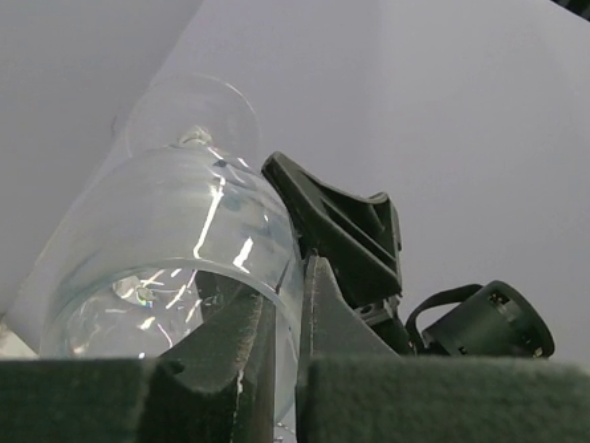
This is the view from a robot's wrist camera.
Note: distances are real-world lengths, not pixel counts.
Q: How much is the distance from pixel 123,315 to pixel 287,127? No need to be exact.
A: Around 71 cm
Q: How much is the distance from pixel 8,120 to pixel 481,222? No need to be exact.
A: Around 68 cm
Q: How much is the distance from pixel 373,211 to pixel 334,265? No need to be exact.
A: Around 7 cm
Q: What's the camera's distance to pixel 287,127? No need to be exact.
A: Around 84 cm
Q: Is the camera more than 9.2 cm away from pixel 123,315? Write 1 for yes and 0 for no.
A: 1
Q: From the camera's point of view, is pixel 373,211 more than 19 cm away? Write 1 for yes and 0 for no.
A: 1
